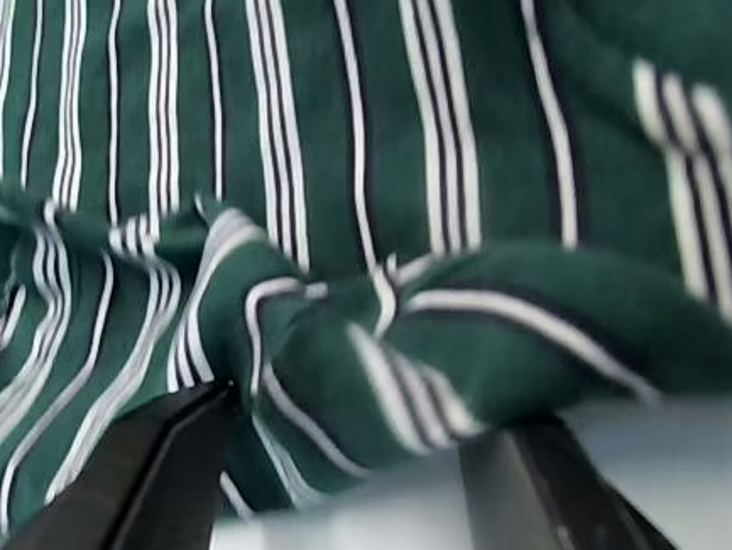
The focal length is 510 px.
Q1. Which is closer to where the photo was taken from, the spot at (606, 505) or the spot at (151, 383)?
1: the spot at (151, 383)
2: the spot at (606, 505)
A1. 2

Q2. The spot at (218, 356) and the spot at (43, 396): which of them is farther from the lens?
1: the spot at (218, 356)
2: the spot at (43, 396)
A2. 2

Q3. How far is it from the spot at (330, 515) over to the spot at (43, 396)?
1: 6 cm
2: 9 cm
A3. 2

Q4. Between the spot at (39, 474) and the spot at (93, 153), which is nearer the lens?
1: the spot at (39, 474)
2: the spot at (93, 153)
A4. 1

Q5. Find the depth of the spot at (330, 515).
1: 5 cm
2: 10 cm
A5. 2

Q6. Straight-line distance, the spot at (39, 474) to the spot at (151, 383), in cm? Roughly is fine.
A6. 4 cm

Q7. How far is the spot at (93, 153) from the spot at (606, 505)?
1: 15 cm
2: 9 cm
A7. 1

